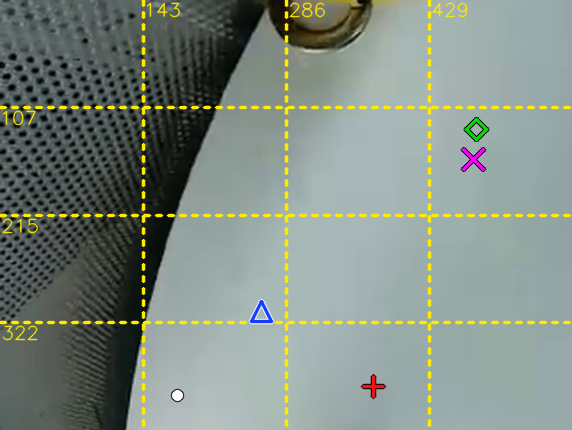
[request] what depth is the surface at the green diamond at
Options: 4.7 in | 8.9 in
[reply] 4.7 in
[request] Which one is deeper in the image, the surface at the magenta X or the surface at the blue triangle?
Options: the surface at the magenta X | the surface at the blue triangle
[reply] the surface at the blue triangle
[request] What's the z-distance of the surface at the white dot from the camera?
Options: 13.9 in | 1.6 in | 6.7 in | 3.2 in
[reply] 6.7 in
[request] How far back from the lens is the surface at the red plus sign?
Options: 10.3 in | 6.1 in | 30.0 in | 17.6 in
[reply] 6.1 in
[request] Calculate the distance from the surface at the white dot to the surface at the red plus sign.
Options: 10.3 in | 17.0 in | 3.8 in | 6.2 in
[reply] 3.8 in
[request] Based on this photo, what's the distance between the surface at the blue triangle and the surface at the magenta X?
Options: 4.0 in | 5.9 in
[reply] 4.0 in
